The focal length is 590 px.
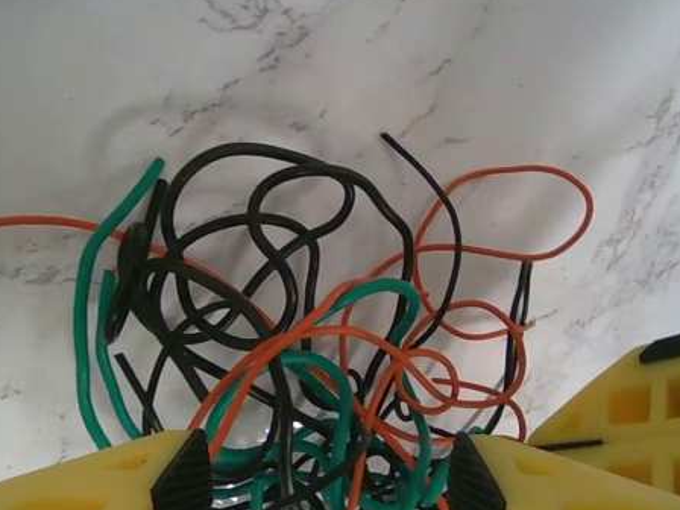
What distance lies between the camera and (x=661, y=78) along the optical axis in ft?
0.722

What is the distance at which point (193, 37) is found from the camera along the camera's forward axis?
142mm

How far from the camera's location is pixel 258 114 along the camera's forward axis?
0.151 m

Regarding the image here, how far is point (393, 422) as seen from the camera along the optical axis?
17.4 centimetres

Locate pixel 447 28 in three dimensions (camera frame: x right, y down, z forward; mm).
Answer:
(31, -66, 176)

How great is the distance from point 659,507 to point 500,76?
0.145 meters

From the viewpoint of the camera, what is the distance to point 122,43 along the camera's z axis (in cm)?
13.5

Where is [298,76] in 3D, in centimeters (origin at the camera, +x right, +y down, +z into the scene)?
(-1.1, -4.6, 15.5)

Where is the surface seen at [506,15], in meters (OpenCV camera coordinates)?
(0.051, -0.073, 0.185)

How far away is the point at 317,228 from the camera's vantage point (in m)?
0.156

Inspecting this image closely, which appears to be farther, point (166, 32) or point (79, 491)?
point (166, 32)

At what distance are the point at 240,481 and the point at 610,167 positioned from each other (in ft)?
0.535

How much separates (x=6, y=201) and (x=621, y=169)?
7.67 inches

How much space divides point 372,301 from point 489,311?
44mm

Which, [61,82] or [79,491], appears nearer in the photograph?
[79,491]

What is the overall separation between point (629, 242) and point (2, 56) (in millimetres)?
205

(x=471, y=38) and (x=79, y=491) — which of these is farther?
(x=471, y=38)

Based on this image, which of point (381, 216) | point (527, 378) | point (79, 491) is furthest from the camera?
point (527, 378)

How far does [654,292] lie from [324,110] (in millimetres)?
153

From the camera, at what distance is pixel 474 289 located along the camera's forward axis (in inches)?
7.39

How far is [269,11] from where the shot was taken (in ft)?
0.494

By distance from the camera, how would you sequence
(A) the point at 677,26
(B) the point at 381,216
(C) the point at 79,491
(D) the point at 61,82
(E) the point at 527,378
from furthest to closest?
1. (A) the point at 677,26
2. (E) the point at 527,378
3. (B) the point at 381,216
4. (D) the point at 61,82
5. (C) the point at 79,491

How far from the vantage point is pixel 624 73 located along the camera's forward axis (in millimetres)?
211
